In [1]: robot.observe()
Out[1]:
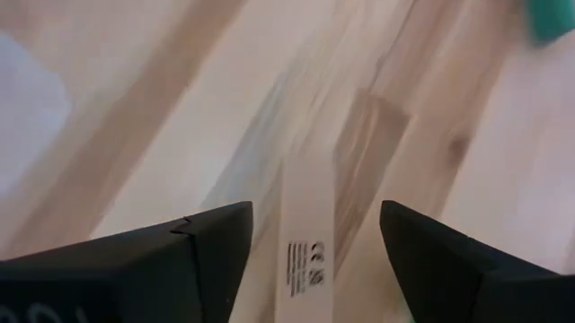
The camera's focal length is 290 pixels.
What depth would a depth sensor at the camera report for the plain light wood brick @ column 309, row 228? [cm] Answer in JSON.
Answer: {"answer_cm": 17.0}
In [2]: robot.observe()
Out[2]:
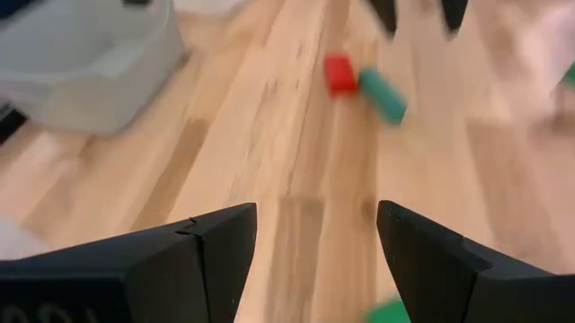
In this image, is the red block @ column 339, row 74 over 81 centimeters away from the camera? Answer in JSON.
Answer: {"answer": false}
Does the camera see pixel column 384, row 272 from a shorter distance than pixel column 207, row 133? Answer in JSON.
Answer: {"answer": true}
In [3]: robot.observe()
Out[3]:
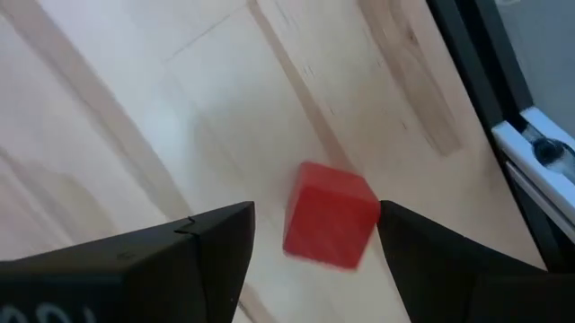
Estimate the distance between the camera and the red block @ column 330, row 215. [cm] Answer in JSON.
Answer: {"answer_cm": 9.8}
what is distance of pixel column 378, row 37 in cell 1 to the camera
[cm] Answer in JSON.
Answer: {"answer_cm": 19.6}
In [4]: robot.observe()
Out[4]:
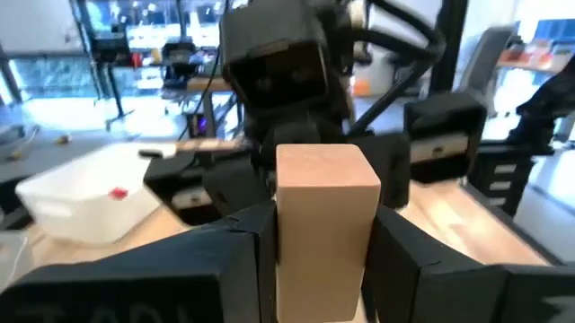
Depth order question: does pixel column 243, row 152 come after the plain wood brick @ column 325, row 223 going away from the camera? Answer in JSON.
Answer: {"answer": true}
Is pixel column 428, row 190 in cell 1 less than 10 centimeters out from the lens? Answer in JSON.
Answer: {"answer": false}
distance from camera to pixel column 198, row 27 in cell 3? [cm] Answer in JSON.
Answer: {"answer_cm": 10.3}
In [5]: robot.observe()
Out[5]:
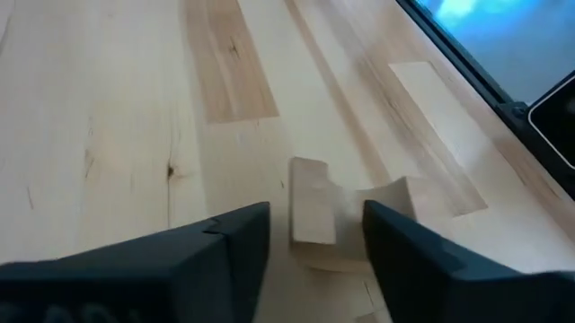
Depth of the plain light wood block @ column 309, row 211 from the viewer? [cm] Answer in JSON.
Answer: {"answer_cm": 9.7}
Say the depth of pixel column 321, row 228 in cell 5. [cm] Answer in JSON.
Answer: {"answer_cm": 9.4}
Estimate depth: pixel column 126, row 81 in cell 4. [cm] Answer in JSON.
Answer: {"answer_cm": 394.2}
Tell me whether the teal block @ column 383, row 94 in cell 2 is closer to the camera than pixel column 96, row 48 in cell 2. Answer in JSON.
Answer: {"answer": true}
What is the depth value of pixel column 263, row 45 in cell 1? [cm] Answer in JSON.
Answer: {"answer_cm": 18.5}
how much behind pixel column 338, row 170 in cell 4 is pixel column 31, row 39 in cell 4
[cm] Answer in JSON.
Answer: {"answer_cm": 361.0}
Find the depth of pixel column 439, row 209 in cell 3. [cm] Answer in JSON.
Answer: {"answer_cm": 12.2}
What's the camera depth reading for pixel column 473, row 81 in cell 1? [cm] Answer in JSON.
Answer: {"answer_cm": 19.9}
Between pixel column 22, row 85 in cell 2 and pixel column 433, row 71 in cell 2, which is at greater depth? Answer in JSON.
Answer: {"answer": "pixel column 433, row 71 in cell 2"}
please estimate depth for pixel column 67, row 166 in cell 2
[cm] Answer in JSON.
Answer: {"answer_cm": 29.2}
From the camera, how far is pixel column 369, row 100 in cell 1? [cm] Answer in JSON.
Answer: {"answer_cm": 18.8}
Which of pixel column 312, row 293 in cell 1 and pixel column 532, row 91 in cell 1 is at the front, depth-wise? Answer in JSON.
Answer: {"answer": "pixel column 312, row 293 in cell 1"}
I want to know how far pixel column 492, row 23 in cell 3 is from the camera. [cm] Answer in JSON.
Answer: {"answer_cm": 10.0}
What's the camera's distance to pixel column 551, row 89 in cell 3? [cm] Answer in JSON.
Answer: {"answer_cm": 10.5}
